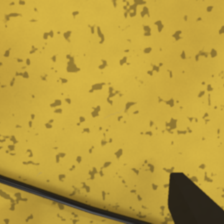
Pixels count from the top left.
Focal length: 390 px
What depth does the camera see the spot at pixel column 49, row 128 at in metres?
Answer:
0.186 metres.
What's the camera's distance to the spot at pixel column 209, row 194 in metres?
Answer:
Roughly 0.206 metres from the viewpoint.
In three-dimensional space, how far apart are the spot at pixel column 197, row 168 and the spot at pixel column 133, row 172 in metres?
Answer:
It comes to 0.033 metres.
